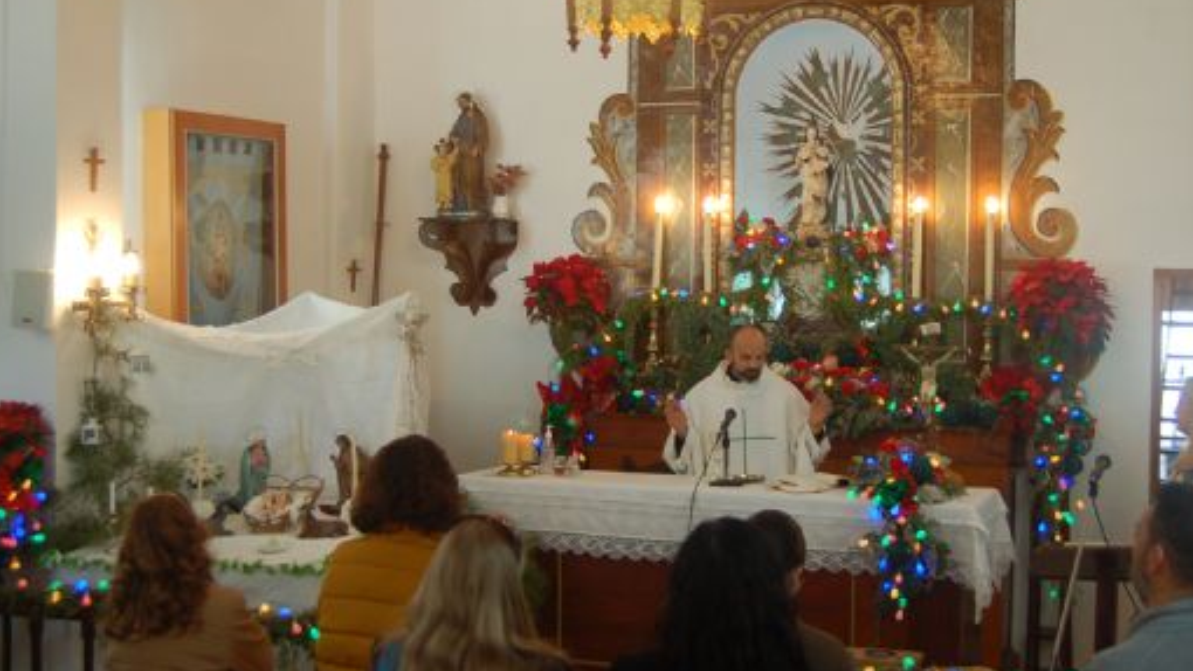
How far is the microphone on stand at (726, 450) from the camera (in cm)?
807.8
